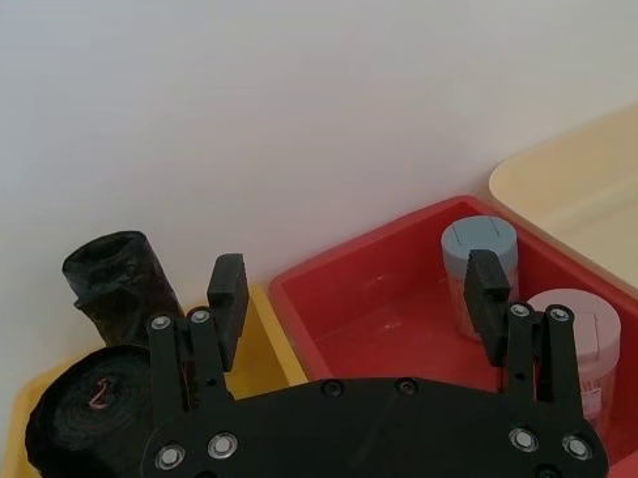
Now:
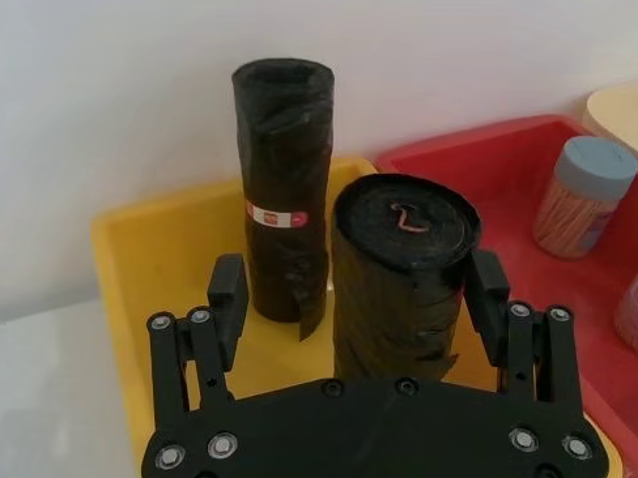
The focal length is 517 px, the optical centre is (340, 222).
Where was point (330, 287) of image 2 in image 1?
hidden
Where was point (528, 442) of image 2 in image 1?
on the gripper
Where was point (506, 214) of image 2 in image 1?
[433, 304]
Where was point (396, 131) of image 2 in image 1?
[287, 252]
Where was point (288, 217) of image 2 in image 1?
hidden
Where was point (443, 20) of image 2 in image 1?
[283, 151]
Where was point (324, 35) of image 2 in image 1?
[172, 195]
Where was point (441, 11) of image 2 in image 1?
[277, 145]
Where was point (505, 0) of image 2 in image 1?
[340, 118]
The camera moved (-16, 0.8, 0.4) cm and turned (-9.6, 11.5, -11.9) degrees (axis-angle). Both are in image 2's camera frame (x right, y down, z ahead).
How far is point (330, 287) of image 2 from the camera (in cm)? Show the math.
Match in image 1: hidden, so can't triangulate
Estimated depth ≈ 34.5 cm
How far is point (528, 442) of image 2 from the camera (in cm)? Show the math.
Match in image 1: it moves with the camera, so can't triangulate
Estimated depth ≈ 10.5 cm
